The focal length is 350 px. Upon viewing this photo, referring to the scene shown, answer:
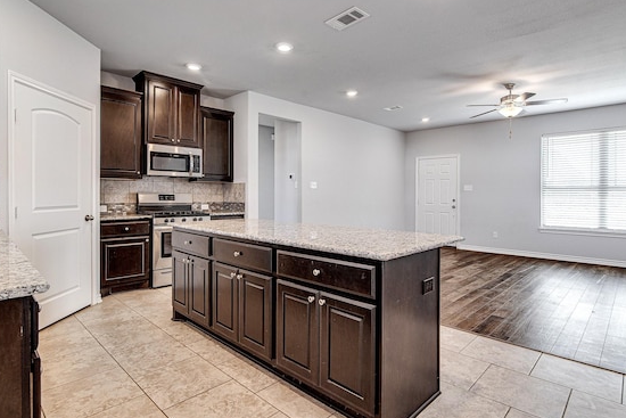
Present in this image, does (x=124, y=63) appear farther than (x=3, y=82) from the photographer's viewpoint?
Yes

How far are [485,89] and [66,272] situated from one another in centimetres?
550

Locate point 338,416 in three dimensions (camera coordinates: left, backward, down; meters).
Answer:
(-0.14, -1.86, 1.09)

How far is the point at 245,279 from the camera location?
91.7 inches

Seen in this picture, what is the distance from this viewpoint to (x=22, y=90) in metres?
2.72

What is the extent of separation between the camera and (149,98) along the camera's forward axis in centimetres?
428

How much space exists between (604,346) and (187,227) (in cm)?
344

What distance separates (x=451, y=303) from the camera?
379 cm

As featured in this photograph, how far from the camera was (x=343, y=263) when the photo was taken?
1745 millimetres

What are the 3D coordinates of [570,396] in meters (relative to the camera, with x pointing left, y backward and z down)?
(-1.50, -2.05, 1.10)

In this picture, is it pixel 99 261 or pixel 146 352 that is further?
pixel 99 261

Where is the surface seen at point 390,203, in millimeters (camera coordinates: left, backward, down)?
(-1752, -7820, -131)

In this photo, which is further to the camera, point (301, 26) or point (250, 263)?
point (301, 26)

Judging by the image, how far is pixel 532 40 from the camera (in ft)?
10.9

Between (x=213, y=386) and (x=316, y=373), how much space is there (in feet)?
2.27

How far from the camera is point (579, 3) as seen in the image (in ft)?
8.78

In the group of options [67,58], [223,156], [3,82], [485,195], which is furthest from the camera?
[485,195]

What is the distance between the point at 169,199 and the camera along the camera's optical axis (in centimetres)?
486

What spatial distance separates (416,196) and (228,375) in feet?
21.9

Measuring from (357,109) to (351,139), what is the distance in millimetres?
719

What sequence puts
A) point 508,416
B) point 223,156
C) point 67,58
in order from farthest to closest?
point 223,156, point 67,58, point 508,416

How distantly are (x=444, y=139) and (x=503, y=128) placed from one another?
118 cm

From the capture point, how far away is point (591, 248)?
5958 mm
